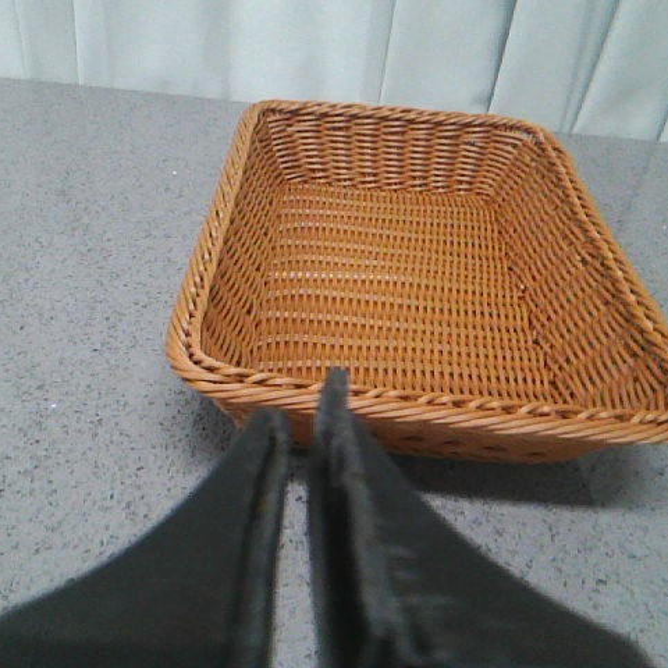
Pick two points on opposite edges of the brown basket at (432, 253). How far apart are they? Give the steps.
Real size: about 24.2 cm
Edge pixels: (191, 262), (653, 301)
Size in pixels = sqrt((653 - 191)^2 + (301 - 262)^2) = 464 px
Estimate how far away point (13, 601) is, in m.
0.269
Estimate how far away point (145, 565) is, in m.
0.066
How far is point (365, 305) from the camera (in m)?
0.430
